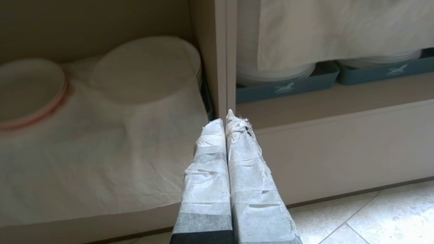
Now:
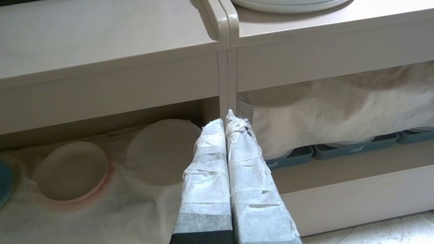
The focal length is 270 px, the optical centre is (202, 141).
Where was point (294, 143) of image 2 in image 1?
[316, 55]
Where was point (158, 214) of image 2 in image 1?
[130, 145]
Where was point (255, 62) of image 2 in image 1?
out of view
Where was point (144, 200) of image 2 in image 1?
[111, 126]
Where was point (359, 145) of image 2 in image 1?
[400, 64]
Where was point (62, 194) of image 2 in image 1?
out of view
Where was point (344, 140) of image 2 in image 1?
[382, 52]
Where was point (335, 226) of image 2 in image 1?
[360, 185]
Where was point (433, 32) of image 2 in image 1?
out of view
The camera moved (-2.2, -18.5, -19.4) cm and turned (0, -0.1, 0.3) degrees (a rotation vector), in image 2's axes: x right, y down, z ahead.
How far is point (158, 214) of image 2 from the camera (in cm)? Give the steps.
In image 1: (130, 145)
Lens distortion: small
With the camera's turn undone = (130, 145) rotated by (0, 0.1, -0.3) degrees = (131, 145)
Parallax in y = 145 - 214 = -69 px
Pixels from centre = 145 - 141 = 4 px
Depth = (focal length * move down - pixels from centre * move ahead) / parallax = (270 * (-18.5) - 4 * (-19.4)) / (-69) = (-4995 - (-77.6)) / (-69) = -4917.4 / (-69) = 71.3 cm
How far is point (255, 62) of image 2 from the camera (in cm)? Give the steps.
In image 1: out of view, so can't triangulate
Depth by eye ≈ 40.8 cm
